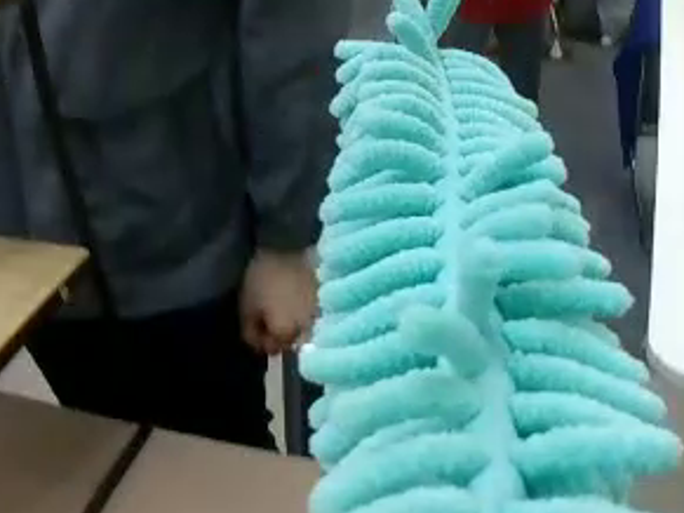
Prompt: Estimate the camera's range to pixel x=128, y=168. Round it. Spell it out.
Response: twenty-eight inches

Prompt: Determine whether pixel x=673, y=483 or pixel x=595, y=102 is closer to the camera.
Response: pixel x=673, y=483

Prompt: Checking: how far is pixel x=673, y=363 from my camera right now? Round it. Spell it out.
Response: twenty-four inches

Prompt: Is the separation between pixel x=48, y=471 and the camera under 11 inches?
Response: no

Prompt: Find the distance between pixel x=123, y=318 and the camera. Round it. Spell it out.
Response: thirty-two inches

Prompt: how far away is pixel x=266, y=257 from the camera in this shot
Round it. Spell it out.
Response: thirty-two inches

